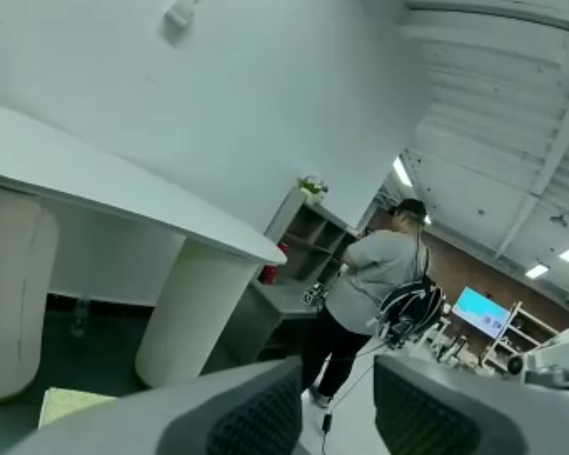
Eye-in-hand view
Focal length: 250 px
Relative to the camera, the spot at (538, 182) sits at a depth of 162.3 cm.
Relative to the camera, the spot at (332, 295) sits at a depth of 142.2 cm.
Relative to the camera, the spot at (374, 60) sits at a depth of 141.9 cm.
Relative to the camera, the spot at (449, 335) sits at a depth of 405.5 cm.
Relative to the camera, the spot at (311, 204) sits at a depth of 151.3 cm.
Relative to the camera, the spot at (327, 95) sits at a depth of 135.2 cm.
